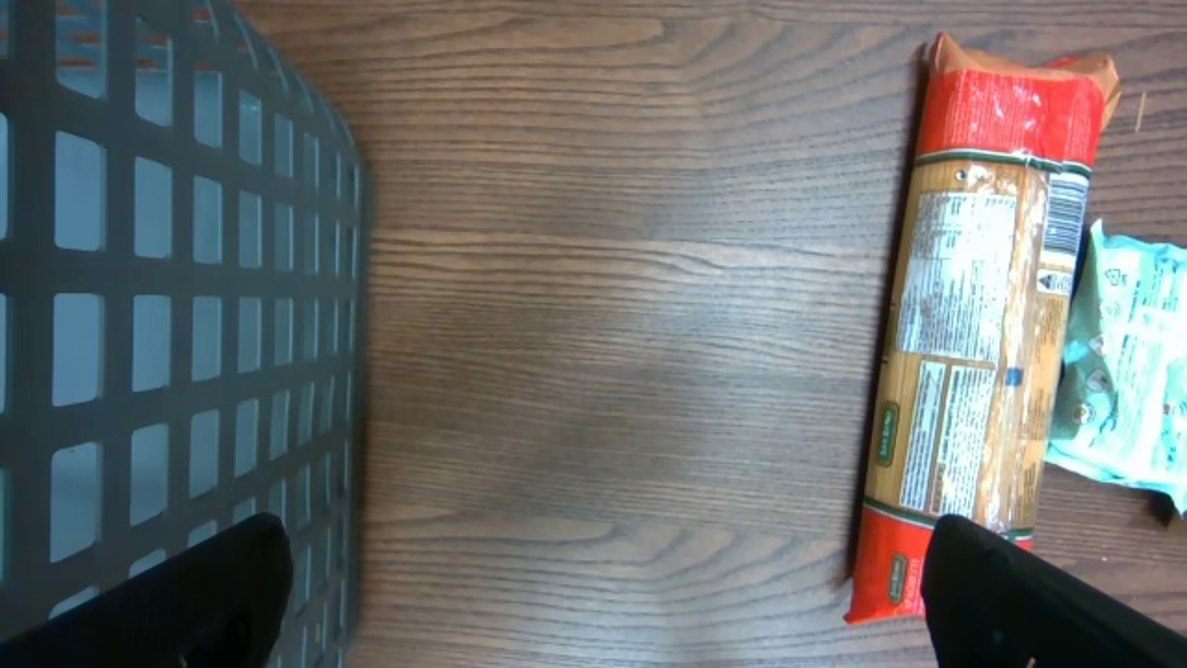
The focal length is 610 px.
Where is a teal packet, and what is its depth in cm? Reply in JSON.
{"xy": [1119, 420], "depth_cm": 29.1}
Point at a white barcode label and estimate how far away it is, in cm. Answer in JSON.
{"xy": [1069, 184], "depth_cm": 28.7}
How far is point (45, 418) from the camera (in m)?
0.132
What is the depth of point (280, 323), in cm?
24.3
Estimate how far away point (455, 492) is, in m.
0.354
